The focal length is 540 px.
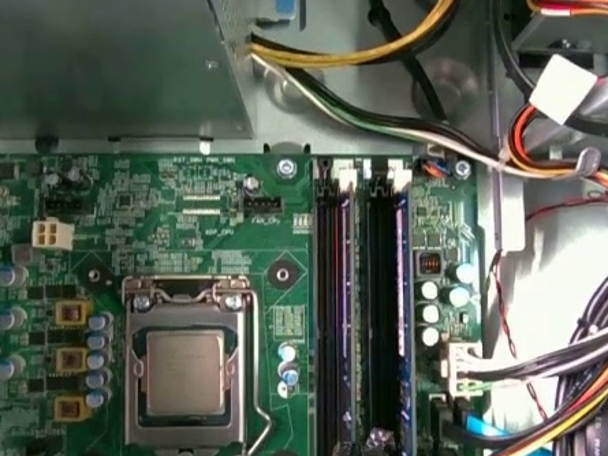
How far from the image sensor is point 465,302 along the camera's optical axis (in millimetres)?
210

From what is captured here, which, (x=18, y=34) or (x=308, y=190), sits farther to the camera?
(x=308, y=190)

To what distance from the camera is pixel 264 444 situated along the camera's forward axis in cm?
21.0

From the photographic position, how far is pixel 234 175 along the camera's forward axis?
224 mm

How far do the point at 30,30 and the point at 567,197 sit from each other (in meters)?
0.212

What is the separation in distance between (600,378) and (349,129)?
137 mm

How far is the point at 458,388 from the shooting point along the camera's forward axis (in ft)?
0.630

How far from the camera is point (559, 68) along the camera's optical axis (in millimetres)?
148

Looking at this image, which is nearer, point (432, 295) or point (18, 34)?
point (18, 34)

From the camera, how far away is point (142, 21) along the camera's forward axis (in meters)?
0.134

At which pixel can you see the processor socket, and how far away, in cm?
(187,377), 20.8 cm

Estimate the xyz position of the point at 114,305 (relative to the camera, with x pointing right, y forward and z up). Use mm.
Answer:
(-75, 217, -31)

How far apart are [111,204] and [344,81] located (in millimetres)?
111

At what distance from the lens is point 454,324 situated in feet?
0.703

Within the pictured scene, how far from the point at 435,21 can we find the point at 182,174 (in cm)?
11.3

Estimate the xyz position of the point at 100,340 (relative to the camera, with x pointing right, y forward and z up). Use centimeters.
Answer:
(-7.8, 20.8, -4.3)

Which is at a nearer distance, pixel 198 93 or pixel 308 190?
pixel 198 93

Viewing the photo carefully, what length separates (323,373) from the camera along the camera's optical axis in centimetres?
21.2
